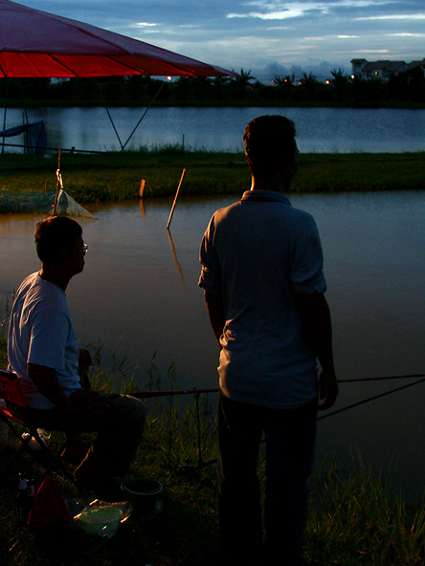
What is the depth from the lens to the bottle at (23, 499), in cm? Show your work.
Edges: (22, 475), (24, 524)
Real size parallel to the image plane ~ 22.2 cm
Size in the image = sqrt((24 - 22)**2 + (524 - 475)**2) = 49 px
Focal length ~ 670 px
Distance = focal length * real size / size in the image = 670 * 22.2 / 49 = 303.6 cm
